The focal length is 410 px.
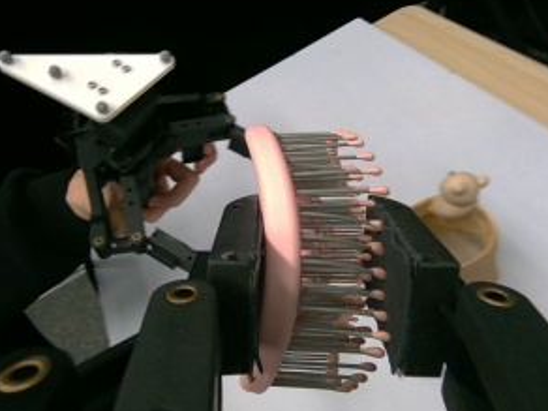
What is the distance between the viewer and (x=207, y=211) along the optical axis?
0.484 meters

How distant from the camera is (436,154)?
43.9cm

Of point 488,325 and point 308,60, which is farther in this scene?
point 308,60

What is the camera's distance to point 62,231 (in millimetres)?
311

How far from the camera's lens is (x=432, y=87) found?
0.502 m

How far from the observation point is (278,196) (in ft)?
0.290

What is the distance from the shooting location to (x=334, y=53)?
0.595 metres

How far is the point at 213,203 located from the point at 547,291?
0.342m

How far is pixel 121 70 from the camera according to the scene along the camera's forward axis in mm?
236

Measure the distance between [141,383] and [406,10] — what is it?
724 mm

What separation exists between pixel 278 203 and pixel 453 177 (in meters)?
0.249

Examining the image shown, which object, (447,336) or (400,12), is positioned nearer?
(447,336)

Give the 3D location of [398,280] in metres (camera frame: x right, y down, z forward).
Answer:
(0.025, 0.015, 0.082)

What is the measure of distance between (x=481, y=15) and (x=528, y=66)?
1.050 m

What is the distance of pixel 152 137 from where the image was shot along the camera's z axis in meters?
0.279

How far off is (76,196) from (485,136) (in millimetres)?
404

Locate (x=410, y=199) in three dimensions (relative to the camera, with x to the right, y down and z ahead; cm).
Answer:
(13.9, -0.6, 41.6)

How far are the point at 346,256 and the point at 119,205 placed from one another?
0.211 m

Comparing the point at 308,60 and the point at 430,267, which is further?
the point at 308,60

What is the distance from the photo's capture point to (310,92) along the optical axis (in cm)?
55.7

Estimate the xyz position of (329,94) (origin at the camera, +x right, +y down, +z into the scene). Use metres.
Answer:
(0.074, -0.149, 0.545)

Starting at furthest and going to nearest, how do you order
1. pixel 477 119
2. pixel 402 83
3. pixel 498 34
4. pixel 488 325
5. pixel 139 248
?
pixel 498 34
pixel 402 83
pixel 477 119
pixel 139 248
pixel 488 325

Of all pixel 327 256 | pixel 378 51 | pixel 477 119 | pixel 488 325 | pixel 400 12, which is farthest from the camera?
pixel 400 12
